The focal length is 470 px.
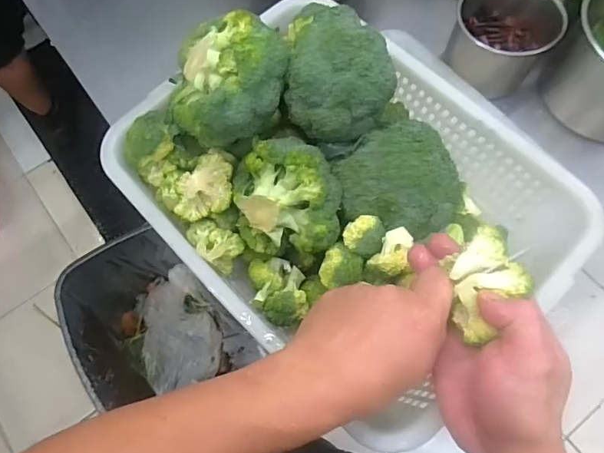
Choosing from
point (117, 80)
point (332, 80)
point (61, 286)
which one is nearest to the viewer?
point (332, 80)

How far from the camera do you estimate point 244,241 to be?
1.463 ft

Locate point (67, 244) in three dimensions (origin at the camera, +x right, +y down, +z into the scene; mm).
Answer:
(-733, 56, 1405)

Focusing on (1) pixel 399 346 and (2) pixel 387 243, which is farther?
(2) pixel 387 243

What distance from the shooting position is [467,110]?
0.467 metres

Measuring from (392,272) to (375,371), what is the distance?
0.140 m

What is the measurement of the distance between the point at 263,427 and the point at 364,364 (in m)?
0.069

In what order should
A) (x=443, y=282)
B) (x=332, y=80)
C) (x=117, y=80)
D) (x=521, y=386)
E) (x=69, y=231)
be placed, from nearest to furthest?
(x=521, y=386) → (x=443, y=282) → (x=332, y=80) → (x=117, y=80) → (x=69, y=231)

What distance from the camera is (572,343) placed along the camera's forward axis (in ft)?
4.563

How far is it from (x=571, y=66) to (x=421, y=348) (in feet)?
1.602

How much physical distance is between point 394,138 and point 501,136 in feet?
0.333

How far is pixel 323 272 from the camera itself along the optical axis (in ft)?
1.416

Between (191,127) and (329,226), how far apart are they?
6.03 inches

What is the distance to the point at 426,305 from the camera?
0.974ft

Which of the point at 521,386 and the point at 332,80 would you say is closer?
the point at 521,386

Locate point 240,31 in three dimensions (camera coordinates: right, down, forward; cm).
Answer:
(-5.1, -15.8, 38.4)

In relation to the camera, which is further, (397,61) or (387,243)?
(397,61)

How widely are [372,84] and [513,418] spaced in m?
0.276

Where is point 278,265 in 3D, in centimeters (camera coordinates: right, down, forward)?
(-2.4, 3.9, 46.7)

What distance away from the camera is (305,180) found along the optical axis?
0.397 m

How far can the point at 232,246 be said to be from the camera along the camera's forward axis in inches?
17.32

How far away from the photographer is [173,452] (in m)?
0.241

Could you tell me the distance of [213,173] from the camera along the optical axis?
0.426 m
